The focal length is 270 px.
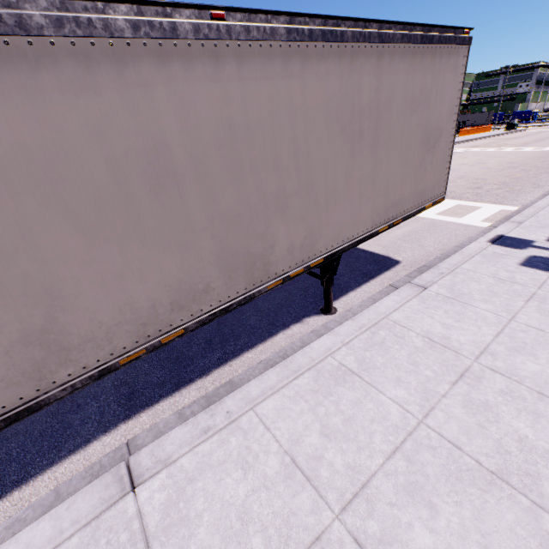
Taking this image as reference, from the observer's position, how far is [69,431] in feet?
11.1

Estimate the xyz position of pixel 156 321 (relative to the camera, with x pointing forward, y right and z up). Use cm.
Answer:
(286, -123, -49)

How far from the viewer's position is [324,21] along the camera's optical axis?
116 inches

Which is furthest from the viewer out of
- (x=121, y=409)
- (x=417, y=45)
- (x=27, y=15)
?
(x=417, y=45)

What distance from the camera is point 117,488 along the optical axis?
8.07ft

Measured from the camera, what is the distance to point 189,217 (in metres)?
2.72

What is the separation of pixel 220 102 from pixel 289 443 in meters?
3.33

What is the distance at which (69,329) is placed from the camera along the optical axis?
240cm

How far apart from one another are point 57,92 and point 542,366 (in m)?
5.43

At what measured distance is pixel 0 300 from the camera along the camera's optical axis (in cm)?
206

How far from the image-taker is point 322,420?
114 inches

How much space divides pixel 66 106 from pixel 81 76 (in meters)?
0.24

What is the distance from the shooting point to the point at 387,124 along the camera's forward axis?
404 cm

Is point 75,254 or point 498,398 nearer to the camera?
point 75,254

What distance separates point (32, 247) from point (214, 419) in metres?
2.32

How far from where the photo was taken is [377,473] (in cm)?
241

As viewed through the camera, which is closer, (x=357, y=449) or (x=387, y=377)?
(x=357, y=449)

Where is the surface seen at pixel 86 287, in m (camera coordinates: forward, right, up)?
(2.38, -1.63, -0.12)

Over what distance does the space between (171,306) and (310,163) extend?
2362 mm

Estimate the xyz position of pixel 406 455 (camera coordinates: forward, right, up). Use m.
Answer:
(2.52, 1.21, -1.66)

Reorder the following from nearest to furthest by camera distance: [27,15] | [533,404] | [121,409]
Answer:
[27,15] → [533,404] → [121,409]

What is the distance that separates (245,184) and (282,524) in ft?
10.1

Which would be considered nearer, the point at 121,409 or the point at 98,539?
the point at 98,539
